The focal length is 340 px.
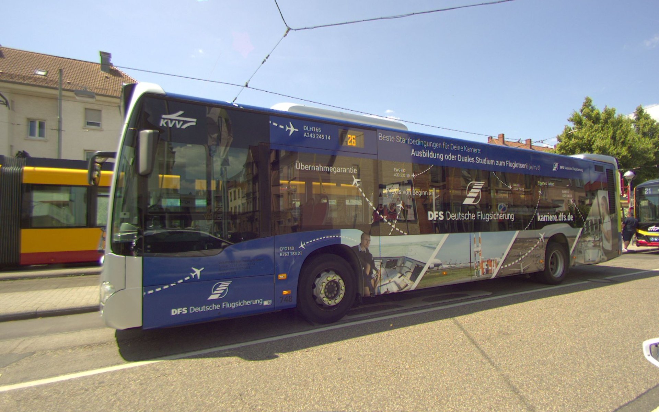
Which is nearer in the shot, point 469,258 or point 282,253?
point 282,253

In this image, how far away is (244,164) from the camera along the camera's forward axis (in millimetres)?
4373

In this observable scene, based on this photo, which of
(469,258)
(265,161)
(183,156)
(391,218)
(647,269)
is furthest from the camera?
(647,269)

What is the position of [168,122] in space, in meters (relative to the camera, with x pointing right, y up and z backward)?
(-1.85, 0.94, -3.83)

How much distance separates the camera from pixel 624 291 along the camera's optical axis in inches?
256

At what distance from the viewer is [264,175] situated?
14.0 ft

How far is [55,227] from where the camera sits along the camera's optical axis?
9932mm

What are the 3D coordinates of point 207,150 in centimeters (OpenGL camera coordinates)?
(-150, 67, -409)

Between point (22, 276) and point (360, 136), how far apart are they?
9.04 m

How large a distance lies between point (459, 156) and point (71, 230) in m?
11.0

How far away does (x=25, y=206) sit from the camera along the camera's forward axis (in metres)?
9.66

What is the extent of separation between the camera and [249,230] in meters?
4.28

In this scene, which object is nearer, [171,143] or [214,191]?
[171,143]

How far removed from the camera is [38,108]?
923 inches

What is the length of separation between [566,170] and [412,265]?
5.25 meters

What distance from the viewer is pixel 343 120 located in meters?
4.91

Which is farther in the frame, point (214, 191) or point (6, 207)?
point (6, 207)

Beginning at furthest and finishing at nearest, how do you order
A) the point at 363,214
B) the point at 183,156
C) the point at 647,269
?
the point at 647,269 → the point at 363,214 → the point at 183,156

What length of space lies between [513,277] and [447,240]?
3230 millimetres

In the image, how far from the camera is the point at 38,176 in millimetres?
9829

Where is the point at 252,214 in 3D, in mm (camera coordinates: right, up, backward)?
(-975, -75, -4119)

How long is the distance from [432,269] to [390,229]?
3.51 ft

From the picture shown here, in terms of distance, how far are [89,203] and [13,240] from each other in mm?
2012
